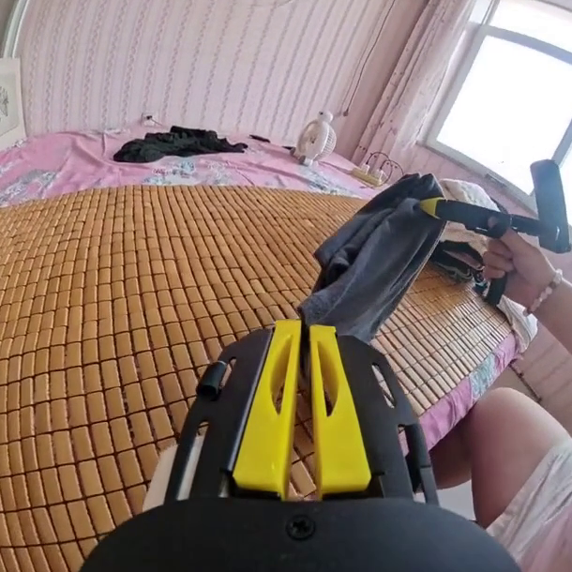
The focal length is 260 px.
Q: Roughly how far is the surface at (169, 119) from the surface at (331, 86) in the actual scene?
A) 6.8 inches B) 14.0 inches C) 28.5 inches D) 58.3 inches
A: D)
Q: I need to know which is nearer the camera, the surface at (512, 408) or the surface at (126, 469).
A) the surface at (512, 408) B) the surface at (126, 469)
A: B)
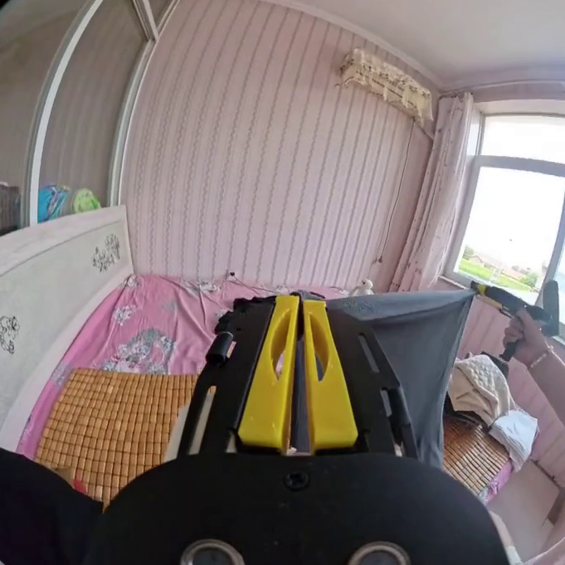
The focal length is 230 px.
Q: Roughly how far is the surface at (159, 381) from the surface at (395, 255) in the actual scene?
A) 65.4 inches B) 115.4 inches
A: B)
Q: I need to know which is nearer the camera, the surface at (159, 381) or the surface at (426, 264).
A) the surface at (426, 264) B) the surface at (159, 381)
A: B)
